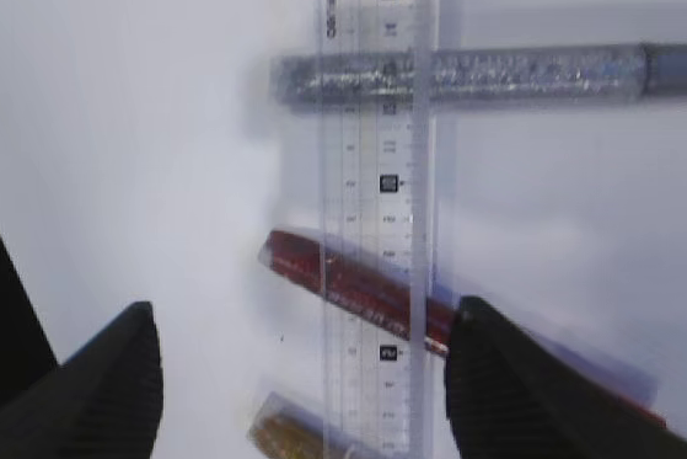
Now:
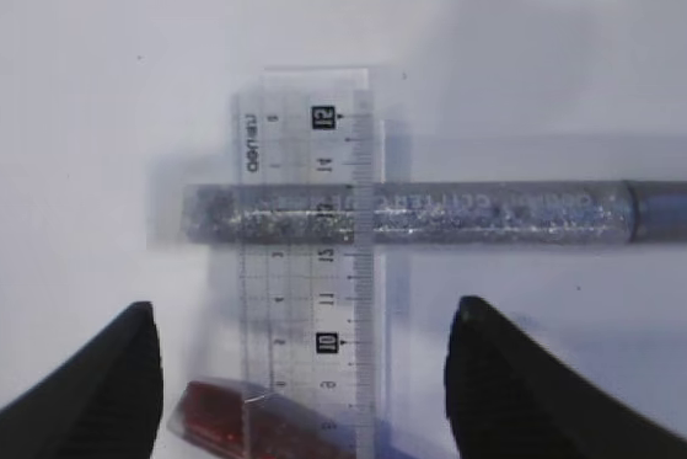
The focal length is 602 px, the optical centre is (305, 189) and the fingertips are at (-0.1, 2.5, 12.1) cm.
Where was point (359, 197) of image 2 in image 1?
[418, 58]
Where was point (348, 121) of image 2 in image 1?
out of view
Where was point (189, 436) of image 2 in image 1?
[275, 266]
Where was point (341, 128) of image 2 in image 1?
out of view
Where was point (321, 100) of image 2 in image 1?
out of view
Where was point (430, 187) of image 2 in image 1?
[477, 52]
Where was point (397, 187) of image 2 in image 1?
[449, 53]
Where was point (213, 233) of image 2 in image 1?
[296, 95]
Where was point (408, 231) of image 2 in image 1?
[458, 88]
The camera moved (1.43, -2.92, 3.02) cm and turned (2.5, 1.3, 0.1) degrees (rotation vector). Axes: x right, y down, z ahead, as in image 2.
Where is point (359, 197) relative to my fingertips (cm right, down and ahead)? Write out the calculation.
In image 1: (418, 58)
Lens distortion: small
With the camera's turn undone = (418, 58) rotated by (-2.5, -1.3, -0.1) degrees = (403, 86)
Shift in y = 86 - 197 = -111 px
Pixels from centre = 86 - 189 = -103 px
Depth = (focal length * move down - pixels from centre * move ahead) / shift = (602 * (-2.92) - (-103) * 3.02) / (-111) = (-1757.84 - (-311.06)) / (-111) = -1446.78 / (-111) = 13.0 cm
Right of the camera = (x - centre x) * depth / focal length = (359 - 305) * 13.0 / 602 = 1.2 cm
Down from the camera = (y - centre y) * depth / focal length = (197 - 189) * 13.0 / 602 = 0.2 cm
From the fingertips = (right, down, depth) - fingertips = (1.2, 0.2, 13.0) - (-0.1, 2.5, 12.1) = (1.3, -2.3, 0.9) cm
Between the fingers? no
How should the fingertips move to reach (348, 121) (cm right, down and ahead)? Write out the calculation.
In image 1: out of view, so can't triangulate
Depth by eye: about 12.7 cm
Right of the camera = (x - centre x) * depth / focal length = (348 - 305) * 12.7 / 602 = 0.9 cm
Down from the camera = (y - centre y) * depth / focal length = (121 - 189) * 12.7 / 602 = -1.4 cm
From the fingertips = (right, down, depth) - fingertips = (0.9, -1.4, 12.7) - (-0.1, 2.5, 12.1) = (1.0, -3.9, 0.6) cm
Between the fingers? no
